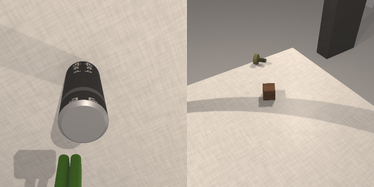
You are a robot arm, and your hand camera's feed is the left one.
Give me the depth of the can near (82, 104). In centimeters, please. 21.2
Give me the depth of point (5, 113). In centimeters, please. 36.4
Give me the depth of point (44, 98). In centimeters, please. 35.6
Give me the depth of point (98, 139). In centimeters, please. 39.8
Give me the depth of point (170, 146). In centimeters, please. 41.2
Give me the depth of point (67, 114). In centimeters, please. 21.6
